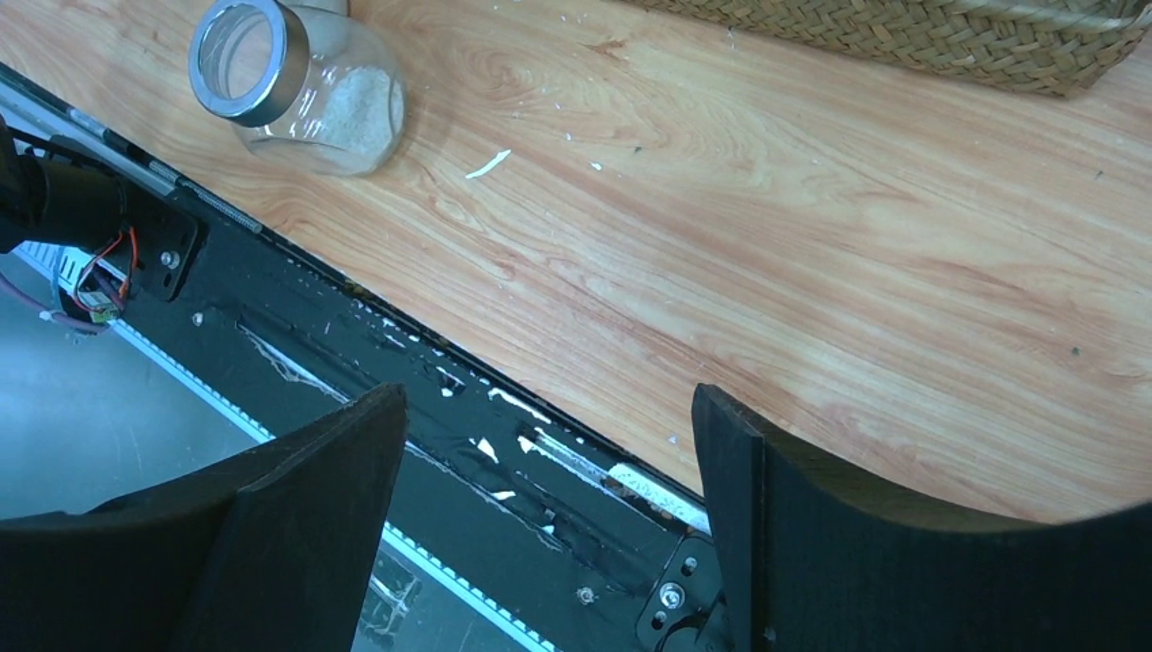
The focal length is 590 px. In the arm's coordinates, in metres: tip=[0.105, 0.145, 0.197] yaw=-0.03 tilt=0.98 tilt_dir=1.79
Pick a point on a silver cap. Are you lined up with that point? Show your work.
Silver cap: pixel (253, 107)
Spot straight below the gripper: (673, 379)
Error right in the picture ~ -0.196 m
Error up in the picture ~ 0.138 m
Picture right, in the arm's axes = (cos(yaw), sin(yaw)) = (cos(-0.03), sin(-0.03)) = (1.000, -0.030)
Picture up, in the arm's axes = (-sin(yaw), cos(yaw)) = (0.030, 1.000)
Move = error right * picture right + error up * picture up = -0.196 * (1.000, -0.030) + 0.138 * (0.030, 1.000) = (-0.192, 0.144) m
Target = tip + move = (0.105, 0.145) + (-0.192, 0.144) = (-0.087, 0.289) m
Distance to move = sqrt((-0.192)**2 + 0.144**2) = 0.240 m
Lined up (within 0.02 m)? 0.240 >= 0.02, so no
